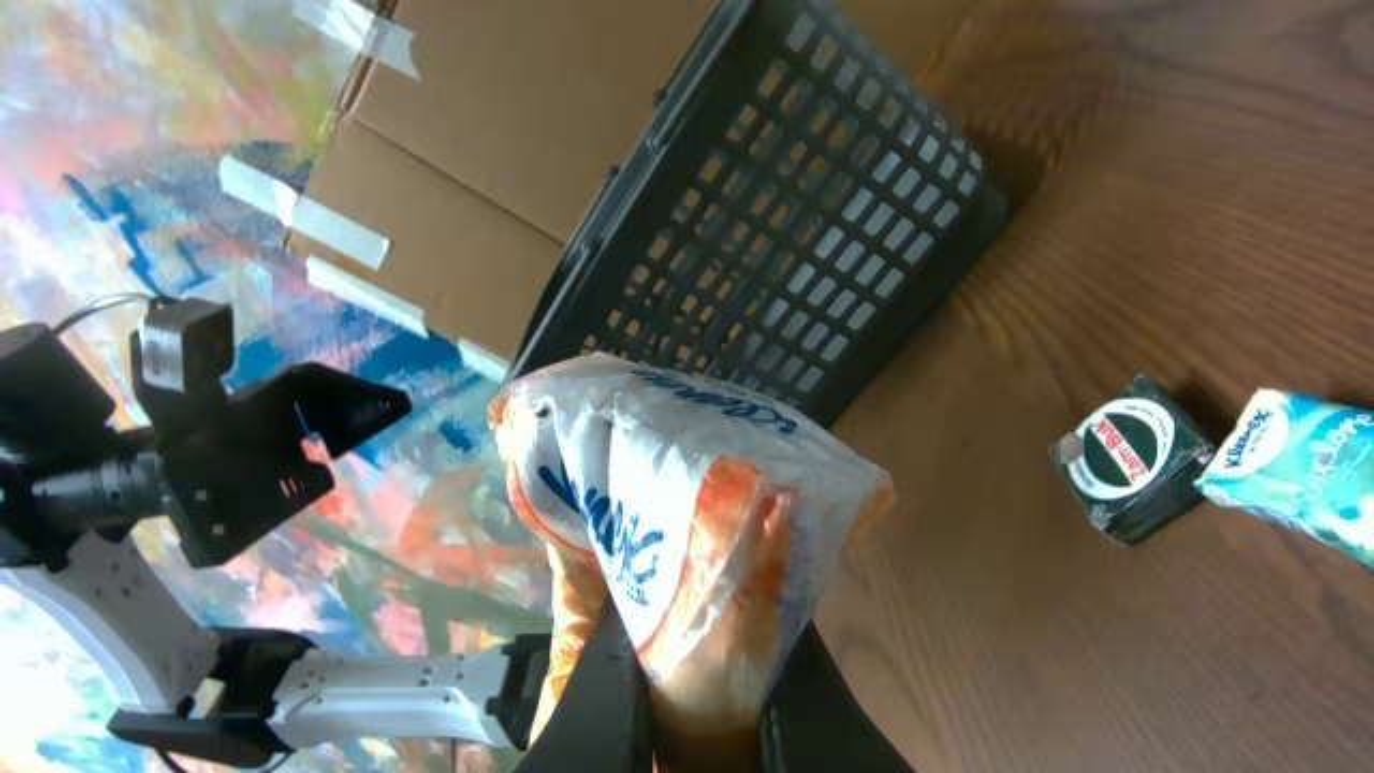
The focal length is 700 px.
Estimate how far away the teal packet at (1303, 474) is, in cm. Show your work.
Physical span ≈ 5.1 cm
Endpoints: (1284, 523), (1333, 404)
Span in pixels = √((1333 − 1284)² + (523 − 404)²) = 129 px
Distance from the camera = focal length × physical span ÷ span in pixels = 700 × 5.1 ÷ 129 = 27.7 cm
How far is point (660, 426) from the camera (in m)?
0.07
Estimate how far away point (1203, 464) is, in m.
0.31
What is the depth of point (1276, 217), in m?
0.36
